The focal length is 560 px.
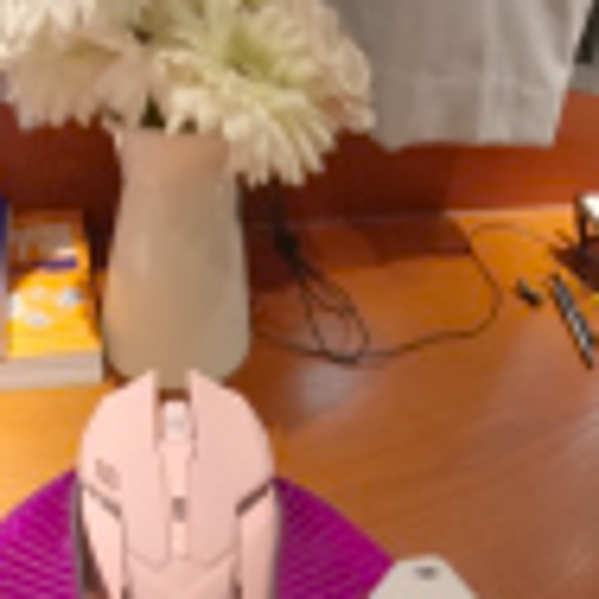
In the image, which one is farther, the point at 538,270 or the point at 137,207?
the point at 538,270

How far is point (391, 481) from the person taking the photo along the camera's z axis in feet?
1.329

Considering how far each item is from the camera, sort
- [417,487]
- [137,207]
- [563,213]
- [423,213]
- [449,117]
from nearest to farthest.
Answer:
[137,207] → [417,487] → [449,117] → [423,213] → [563,213]

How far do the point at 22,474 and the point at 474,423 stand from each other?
1.199 ft

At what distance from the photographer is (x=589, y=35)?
0.698 metres

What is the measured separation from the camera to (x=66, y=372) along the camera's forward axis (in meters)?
0.408

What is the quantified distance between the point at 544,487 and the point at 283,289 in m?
0.320

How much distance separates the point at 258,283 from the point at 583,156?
24.59 inches

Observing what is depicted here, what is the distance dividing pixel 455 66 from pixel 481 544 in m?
0.390

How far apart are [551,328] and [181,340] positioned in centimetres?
42.3

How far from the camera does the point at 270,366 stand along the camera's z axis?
0.478 meters

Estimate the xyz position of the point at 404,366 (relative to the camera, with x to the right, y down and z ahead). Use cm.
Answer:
(9.9, 6.1, 50.7)

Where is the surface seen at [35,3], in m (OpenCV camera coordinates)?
(-0.111, -0.132, 0.201)

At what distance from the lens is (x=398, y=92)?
44.7 centimetres

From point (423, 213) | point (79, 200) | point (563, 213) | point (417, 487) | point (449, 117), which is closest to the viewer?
point (417, 487)

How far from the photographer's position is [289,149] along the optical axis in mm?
281

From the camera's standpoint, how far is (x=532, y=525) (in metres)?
0.385

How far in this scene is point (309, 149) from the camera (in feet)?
0.951

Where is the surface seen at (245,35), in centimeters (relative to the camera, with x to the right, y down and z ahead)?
(-2.3, -13.9, 27.1)

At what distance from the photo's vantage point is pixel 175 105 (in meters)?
0.252

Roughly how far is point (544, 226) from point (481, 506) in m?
0.536

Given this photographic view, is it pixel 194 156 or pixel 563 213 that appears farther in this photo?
pixel 563 213

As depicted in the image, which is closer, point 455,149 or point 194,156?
point 194,156
